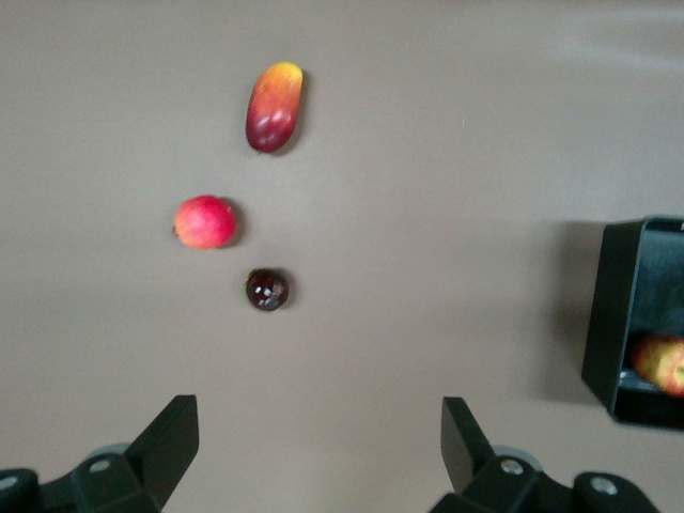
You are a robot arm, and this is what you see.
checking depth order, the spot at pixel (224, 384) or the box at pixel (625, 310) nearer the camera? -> the box at pixel (625, 310)
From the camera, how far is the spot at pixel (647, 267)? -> about 545 mm
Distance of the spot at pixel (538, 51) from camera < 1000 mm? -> yep
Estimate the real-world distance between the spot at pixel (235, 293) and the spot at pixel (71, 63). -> about 420 mm
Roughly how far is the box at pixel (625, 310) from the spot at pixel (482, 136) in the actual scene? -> about 274 mm
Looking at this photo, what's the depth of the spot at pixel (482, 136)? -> about 551 mm
